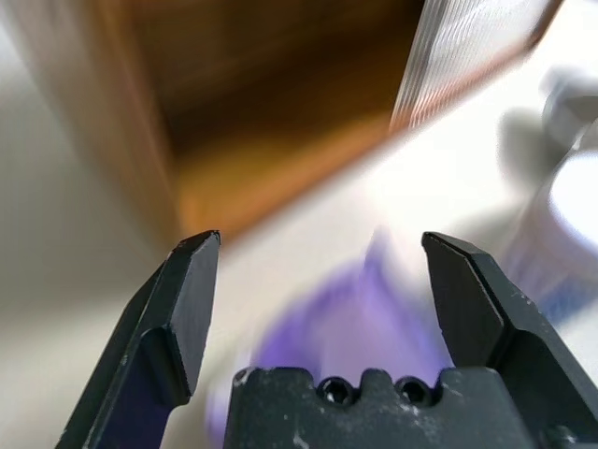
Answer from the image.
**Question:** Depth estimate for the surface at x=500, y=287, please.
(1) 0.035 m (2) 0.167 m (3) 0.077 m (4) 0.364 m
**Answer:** (3) 0.077 m

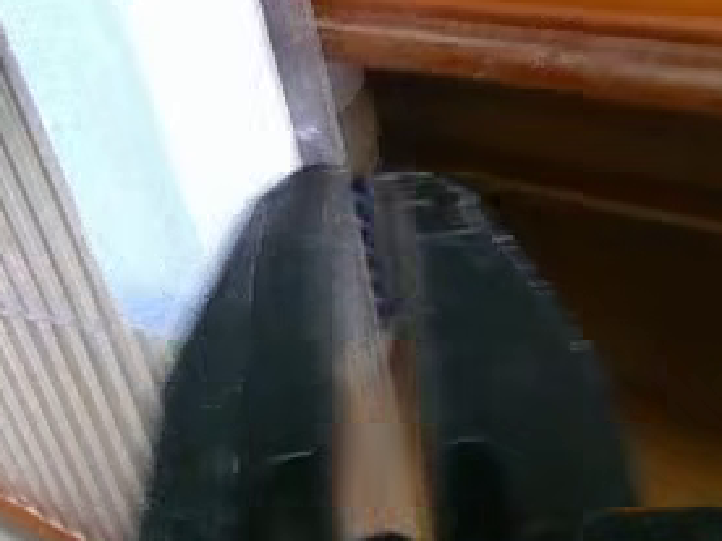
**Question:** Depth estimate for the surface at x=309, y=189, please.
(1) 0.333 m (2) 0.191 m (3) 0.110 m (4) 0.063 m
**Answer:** (3) 0.110 m

